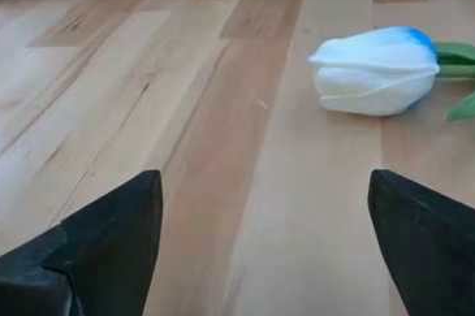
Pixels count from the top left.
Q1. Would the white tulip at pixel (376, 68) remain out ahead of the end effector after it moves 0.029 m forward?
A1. yes

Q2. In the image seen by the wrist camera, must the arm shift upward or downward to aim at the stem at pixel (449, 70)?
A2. up

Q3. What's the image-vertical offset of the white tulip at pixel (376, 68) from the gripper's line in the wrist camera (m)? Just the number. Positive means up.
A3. +0.021

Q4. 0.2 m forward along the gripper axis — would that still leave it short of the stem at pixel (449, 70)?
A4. no

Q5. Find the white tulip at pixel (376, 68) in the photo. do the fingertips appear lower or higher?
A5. lower

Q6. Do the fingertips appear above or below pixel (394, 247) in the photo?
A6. above

